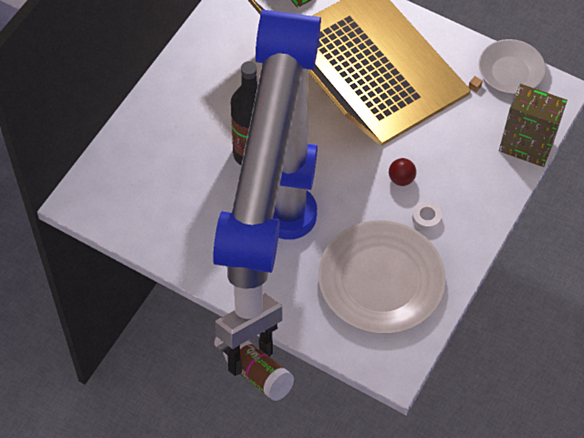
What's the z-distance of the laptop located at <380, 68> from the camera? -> about 3.00 m
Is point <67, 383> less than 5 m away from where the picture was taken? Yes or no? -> yes
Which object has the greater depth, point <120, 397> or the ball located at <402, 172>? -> point <120, 397>
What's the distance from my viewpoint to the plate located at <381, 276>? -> about 2.76 m
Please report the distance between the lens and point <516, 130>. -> about 2.82 m
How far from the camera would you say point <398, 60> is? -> about 3.01 m
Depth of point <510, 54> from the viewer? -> about 3.03 m
